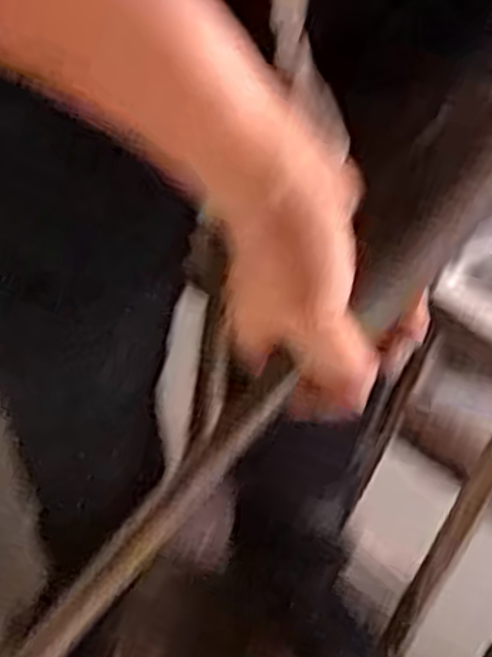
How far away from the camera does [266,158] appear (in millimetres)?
437

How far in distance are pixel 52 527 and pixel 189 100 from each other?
0.671m

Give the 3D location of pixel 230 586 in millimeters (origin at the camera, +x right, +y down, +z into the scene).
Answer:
(-16, 303, 1013)

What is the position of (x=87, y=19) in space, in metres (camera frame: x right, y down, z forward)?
(-0.067, -0.125, 0.396)

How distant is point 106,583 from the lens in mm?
476

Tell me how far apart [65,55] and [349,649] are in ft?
2.525

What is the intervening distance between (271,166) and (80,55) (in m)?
0.099

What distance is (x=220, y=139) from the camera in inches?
16.72

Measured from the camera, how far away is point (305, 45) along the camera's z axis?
1.693 ft

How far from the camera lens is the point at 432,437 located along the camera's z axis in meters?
1.110

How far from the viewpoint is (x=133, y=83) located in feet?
1.339

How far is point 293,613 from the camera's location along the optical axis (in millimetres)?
994

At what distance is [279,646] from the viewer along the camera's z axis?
977mm

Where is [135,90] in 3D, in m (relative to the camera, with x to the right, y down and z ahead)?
(-0.050, -0.100, 0.409)

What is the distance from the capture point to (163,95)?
16.29 inches

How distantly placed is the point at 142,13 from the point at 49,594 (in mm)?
747
